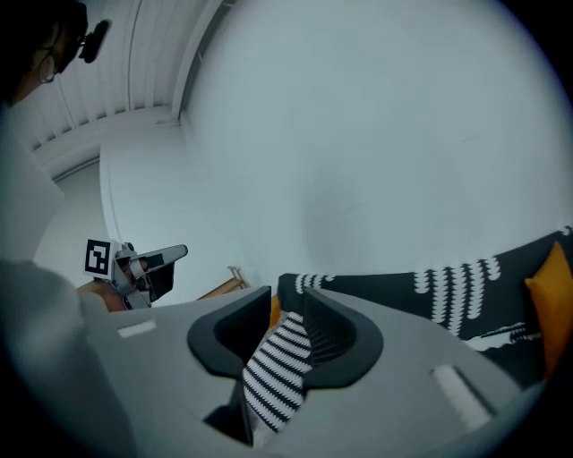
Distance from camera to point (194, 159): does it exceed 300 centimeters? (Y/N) N
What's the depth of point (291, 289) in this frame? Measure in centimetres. ~81.5 centimeters
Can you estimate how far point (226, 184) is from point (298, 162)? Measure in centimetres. ~71.6 centimeters
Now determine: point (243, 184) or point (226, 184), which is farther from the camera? point (226, 184)
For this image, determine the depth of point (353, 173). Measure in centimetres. ~41.8 centimeters
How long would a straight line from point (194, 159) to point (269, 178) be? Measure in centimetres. ~121.5 centimeters
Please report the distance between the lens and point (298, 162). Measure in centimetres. ~54.1 centimeters
